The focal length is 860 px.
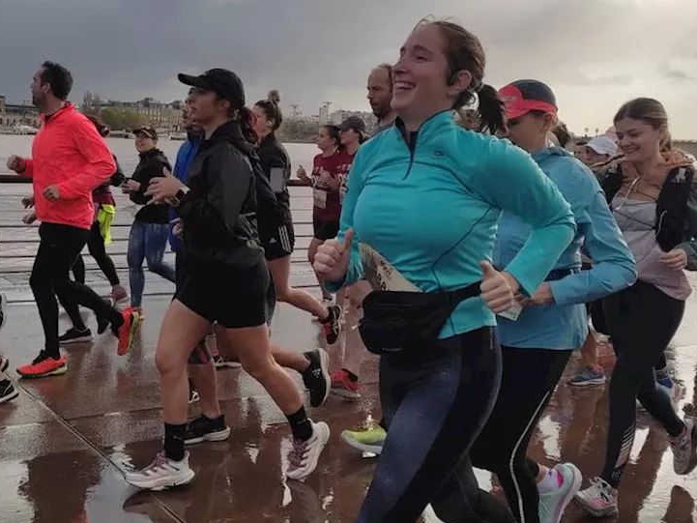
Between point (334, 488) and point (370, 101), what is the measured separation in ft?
6.60

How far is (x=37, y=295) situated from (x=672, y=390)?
4.36 meters

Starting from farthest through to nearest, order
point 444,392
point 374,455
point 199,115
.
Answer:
point 374,455
point 199,115
point 444,392

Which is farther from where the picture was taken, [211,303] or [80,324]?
[80,324]

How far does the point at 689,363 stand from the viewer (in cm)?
758

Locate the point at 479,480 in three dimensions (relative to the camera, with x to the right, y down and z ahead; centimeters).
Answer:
(66, 112, 449)

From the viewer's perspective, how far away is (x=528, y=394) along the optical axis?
3289mm

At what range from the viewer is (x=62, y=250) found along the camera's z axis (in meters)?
5.73

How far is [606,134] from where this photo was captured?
6596mm

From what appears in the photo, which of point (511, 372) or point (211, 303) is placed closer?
point (511, 372)

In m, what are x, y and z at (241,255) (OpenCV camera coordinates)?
(-0.50, -0.03, 3.98)

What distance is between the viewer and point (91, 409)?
509cm

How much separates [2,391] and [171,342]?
1675mm

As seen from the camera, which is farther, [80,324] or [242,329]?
[80,324]

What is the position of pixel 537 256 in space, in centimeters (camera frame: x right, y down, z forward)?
(55, -2, 257)

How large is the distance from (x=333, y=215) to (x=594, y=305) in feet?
7.93

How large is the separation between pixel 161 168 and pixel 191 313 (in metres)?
3.35

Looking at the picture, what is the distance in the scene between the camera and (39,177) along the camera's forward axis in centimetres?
567

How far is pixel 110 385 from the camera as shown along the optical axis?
5.60 metres

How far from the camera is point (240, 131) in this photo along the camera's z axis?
4.03 meters

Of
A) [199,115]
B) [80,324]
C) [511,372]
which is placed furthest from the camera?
[80,324]

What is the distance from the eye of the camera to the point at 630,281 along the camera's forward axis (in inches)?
132

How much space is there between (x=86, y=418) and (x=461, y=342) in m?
3.07
